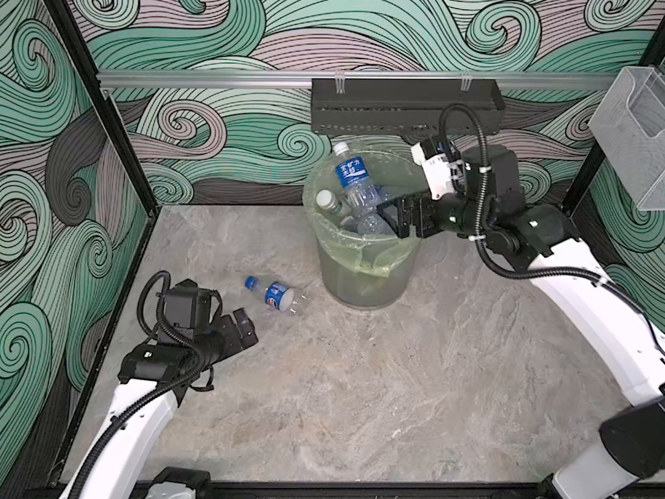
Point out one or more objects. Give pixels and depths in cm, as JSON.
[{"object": "grey mesh waste bin", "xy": [350, 285], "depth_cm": 96.5}]
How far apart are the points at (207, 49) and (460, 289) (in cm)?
78.9
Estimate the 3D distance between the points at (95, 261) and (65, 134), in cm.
28.4
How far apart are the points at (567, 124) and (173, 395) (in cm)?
104.9
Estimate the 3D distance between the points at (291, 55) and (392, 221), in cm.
49.3
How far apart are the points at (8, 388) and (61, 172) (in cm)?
41.4
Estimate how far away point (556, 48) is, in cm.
93.4
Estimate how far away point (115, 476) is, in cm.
43.8
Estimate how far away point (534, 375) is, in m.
0.920
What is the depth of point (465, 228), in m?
0.619
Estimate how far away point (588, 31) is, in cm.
90.5
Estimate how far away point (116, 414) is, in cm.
48.8
